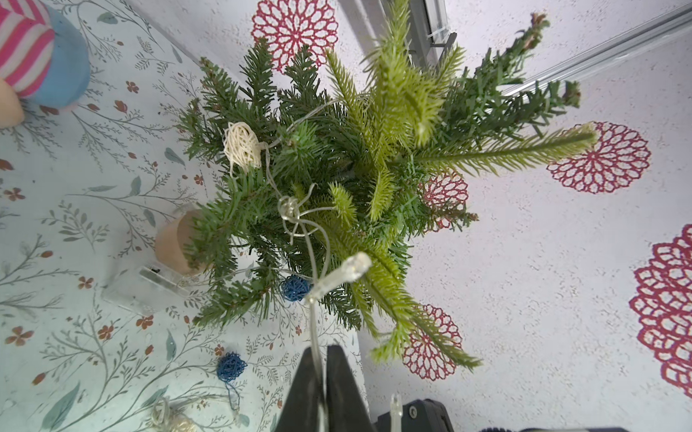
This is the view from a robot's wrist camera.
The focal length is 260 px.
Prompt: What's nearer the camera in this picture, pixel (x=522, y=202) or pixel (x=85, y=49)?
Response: pixel (x=85, y=49)

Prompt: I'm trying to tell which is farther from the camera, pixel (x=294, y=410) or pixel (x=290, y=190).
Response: pixel (x=290, y=190)

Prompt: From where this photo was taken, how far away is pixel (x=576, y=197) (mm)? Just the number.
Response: 630

